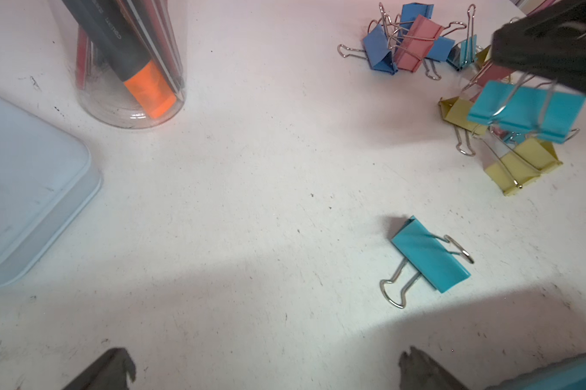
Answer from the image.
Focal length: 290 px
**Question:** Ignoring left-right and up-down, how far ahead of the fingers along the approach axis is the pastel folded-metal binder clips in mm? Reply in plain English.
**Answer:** In the gripper's forward direction, the gap from the tips to the pastel folded-metal binder clips measures 315 mm.

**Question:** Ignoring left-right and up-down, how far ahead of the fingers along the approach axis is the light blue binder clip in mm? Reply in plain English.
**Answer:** In the gripper's forward direction, the gap from the tips to the light blue binder clip measures 129 mm.

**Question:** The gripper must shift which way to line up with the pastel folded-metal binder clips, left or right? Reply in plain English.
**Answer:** To bring the tool in line with the pastel folded-metal binder clips, nudge it right.

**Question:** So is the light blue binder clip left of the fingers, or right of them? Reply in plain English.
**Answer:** The lateral correction needed for the light blue binder clip is to the right.

